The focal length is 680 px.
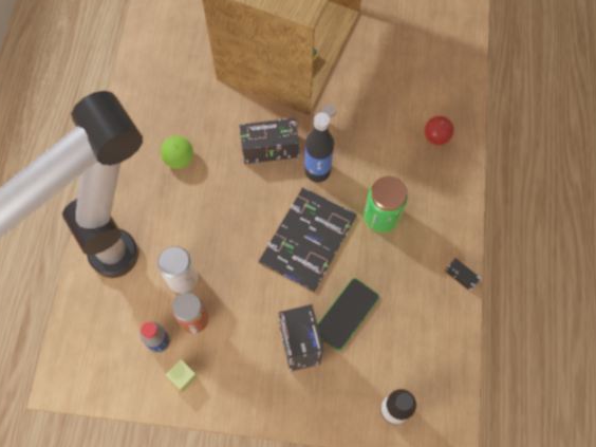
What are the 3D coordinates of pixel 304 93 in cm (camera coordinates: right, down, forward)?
(1.5, -29.2, 153.4)

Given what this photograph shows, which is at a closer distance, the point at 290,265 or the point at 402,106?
the point at 290,265

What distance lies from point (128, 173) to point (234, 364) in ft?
1.641

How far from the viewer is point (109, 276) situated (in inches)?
56.93

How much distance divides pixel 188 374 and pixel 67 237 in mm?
1266

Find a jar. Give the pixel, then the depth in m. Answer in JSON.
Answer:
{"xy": [190, 313], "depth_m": 1.320}

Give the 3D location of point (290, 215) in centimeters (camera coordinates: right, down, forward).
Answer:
(-1.8, -1.9, 150.8)

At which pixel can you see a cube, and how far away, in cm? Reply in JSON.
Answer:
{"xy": [181, 375], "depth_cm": 134.8}

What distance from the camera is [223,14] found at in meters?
1.392

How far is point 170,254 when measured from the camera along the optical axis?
53.35 inches

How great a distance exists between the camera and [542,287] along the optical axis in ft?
7.797

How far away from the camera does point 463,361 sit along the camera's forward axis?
140.3 cm

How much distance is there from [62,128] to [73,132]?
163.3 centimetres

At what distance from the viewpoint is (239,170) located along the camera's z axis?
155.9 cm

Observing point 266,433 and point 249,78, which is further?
point 249,78

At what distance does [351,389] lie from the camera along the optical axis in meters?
1.381

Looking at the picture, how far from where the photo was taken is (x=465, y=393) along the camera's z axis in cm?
138.0

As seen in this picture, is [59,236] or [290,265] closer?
[290,265]

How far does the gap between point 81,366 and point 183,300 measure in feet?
0.880

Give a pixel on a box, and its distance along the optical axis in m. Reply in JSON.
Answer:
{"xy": [300, 337], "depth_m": 1.258}
